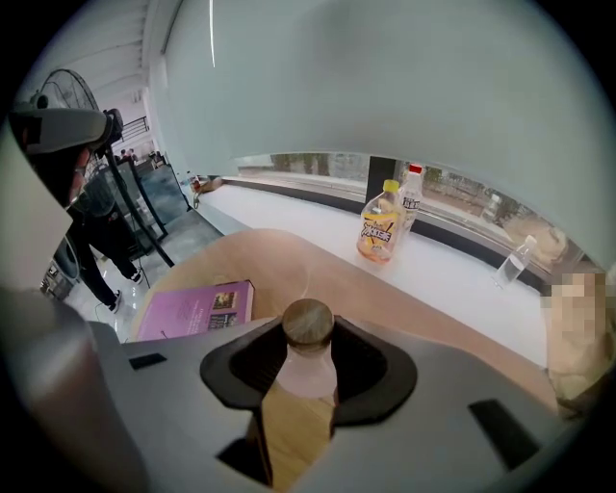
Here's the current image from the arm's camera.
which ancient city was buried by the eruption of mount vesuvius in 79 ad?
pompeii
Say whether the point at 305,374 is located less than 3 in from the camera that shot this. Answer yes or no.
No.
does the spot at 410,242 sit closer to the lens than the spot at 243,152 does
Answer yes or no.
Yes.
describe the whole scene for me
a gripper with black jaws is around a small bottle over a wooden table, with a purple book lying to the left. behind it, a few bottles stand on a white ledge under a window with a pale blind. on the far left there's a fan and someone in dark trousers in a big indoor space.
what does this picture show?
a gripper's view of a small bottle with a brown cap held between its black jaws, above a wooden table by a window.
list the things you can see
gripper, bottles, purple book, table, window, fan, person's legs
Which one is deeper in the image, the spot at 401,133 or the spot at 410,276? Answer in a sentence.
In this photo, of the spot at 410,276 and the spot at 401,133, the more distant one is the spot at 410,276.
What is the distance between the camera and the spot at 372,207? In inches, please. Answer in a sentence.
In camera coordinates, the spot at 372,207 has a depth of 12 in.
